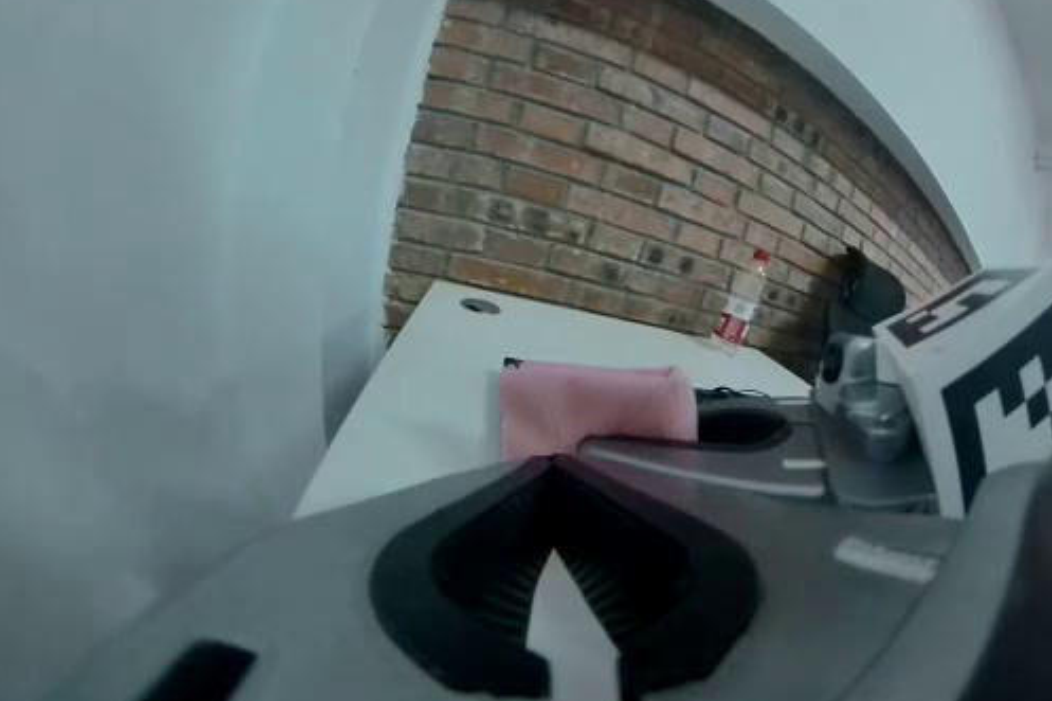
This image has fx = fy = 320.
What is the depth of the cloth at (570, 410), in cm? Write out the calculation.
True span ≈ 9.1 cm
Opposite edges: (500, 410), (695, 410)
Span in pixels = 695 - 500 = 195 px
Distance = focal length * true span / span in pixels = 320 * 9.1 / 195 = 14.9 cm
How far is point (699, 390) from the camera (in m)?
0.36
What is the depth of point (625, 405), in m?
0.14
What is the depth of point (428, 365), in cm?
31.3
